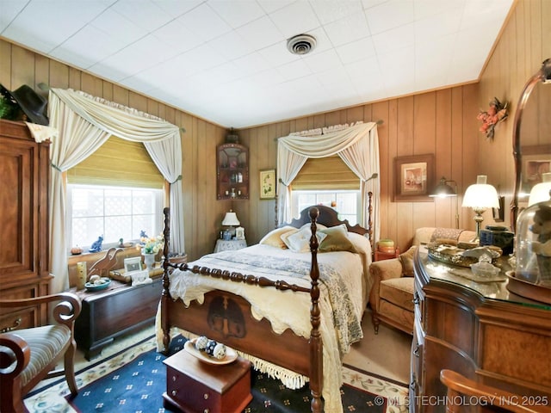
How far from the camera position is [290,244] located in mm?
3066

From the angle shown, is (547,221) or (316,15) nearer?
(547,221)

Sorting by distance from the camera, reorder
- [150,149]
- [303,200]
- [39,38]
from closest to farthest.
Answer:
[39,38]
[150,149]
[303,200]

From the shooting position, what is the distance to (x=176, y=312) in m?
2.14

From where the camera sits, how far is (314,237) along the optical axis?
4.87 feet

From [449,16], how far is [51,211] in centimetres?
396

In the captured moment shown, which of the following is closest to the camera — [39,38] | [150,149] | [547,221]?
[547,221]

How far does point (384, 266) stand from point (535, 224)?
188 cm

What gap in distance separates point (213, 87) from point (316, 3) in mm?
1685

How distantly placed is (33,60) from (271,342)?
3.37m

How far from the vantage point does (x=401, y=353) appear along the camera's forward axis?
7.26 ft

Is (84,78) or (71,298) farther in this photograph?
(84,78)

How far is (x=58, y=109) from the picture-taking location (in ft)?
7.88

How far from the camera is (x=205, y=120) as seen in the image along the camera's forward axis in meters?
4.18

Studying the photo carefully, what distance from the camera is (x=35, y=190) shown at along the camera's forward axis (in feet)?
6.49

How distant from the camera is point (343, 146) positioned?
3.54m

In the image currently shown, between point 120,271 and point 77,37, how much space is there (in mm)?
2358

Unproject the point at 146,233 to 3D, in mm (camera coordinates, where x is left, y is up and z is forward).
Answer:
(1839, -388, 3375)

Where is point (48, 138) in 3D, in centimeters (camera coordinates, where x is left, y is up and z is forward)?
(197, 59, 205)

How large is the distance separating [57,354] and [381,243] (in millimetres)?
3401

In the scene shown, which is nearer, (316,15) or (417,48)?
(316,15)

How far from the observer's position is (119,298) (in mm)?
2344

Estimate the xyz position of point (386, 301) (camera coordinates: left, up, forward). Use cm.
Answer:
(-113, -97, 242)
